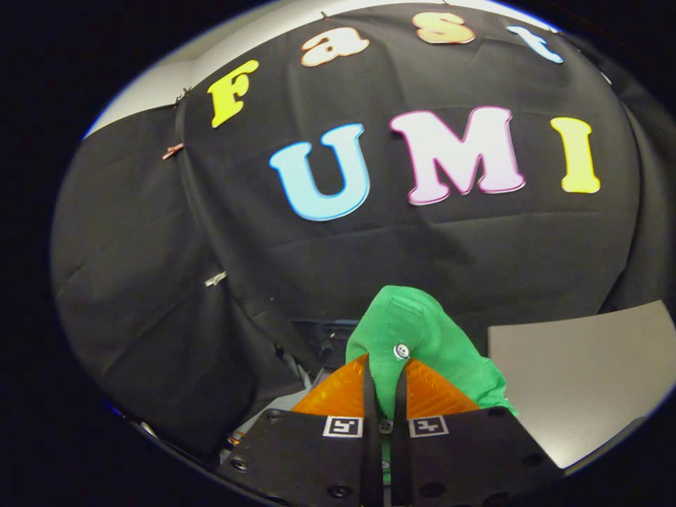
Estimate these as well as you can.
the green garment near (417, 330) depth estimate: 12.7 centimetres
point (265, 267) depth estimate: 94.4 centimetres
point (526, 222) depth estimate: 52.6 centimetres
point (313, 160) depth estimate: 68.5 centimetres
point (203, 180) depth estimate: 86.8 centimetres
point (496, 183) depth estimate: 52.2 centimetres
